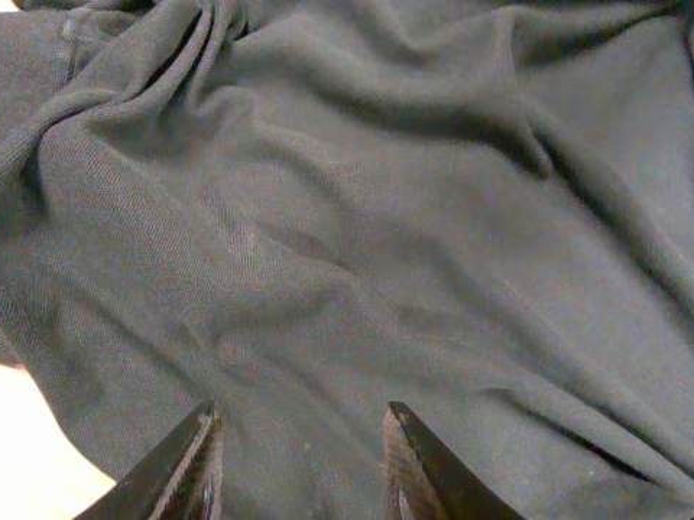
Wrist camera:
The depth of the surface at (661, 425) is 24.0 cm.
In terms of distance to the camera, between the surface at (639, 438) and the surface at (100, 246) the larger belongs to the surface at (639, 438).
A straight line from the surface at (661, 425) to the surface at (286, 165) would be 22.0 cm long.
